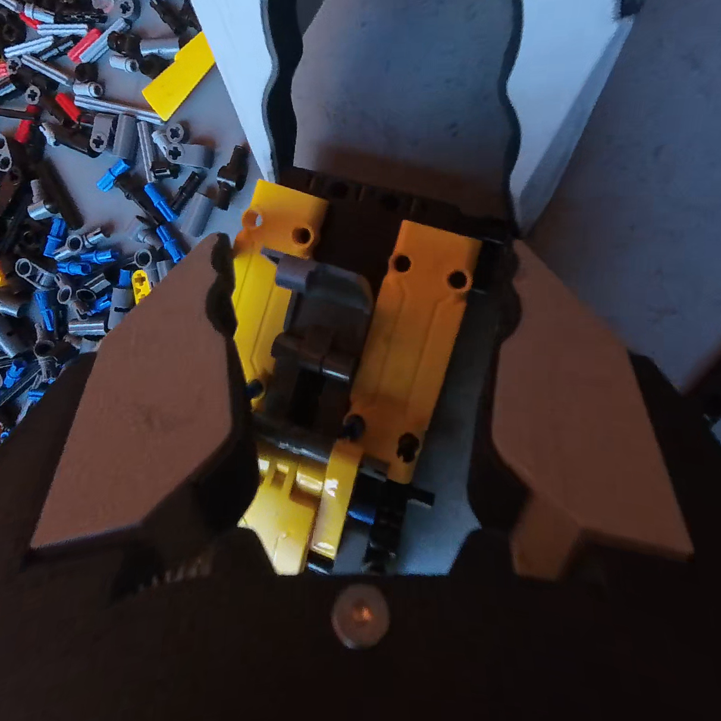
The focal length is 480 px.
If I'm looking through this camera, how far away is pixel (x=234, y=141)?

16.8 cm

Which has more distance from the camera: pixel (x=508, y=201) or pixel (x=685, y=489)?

Pixel (x=508, y=201)

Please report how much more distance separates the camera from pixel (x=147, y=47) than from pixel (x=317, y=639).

10.7 cm

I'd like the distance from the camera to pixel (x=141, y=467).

7.3 cm

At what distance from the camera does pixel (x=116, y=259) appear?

18.3 cm

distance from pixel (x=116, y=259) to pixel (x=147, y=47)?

8.0 cm

